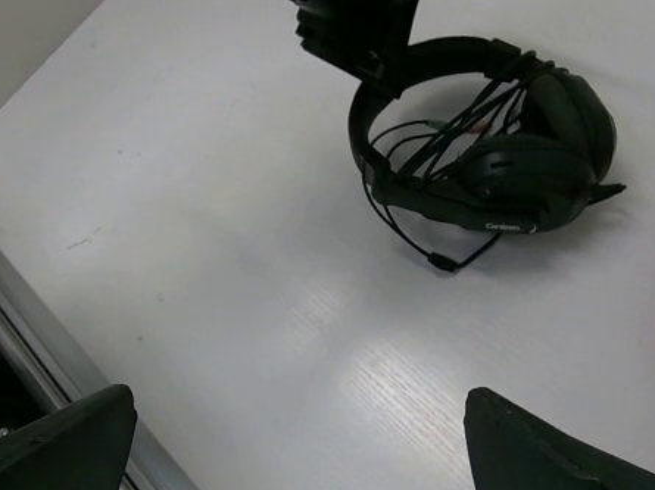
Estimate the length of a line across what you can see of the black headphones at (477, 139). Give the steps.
Real size ≈ 16.2 cm
Edges: (366, 186), (594, 91)
Size in the image = √((594 - 366)² + (186 - 91)²) = 247 px
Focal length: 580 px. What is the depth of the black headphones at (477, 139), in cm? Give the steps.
Distance = focal length × real size / size in the image = 580 × 16.2 / 247 = 38.0 cm
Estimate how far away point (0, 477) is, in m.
0.088
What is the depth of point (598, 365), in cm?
37.9
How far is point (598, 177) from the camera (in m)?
0.374
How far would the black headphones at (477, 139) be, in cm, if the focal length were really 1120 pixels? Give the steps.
Distance = focal length × real size / size in the image = 1120 × 16.2 / 247 = 73.5 cm
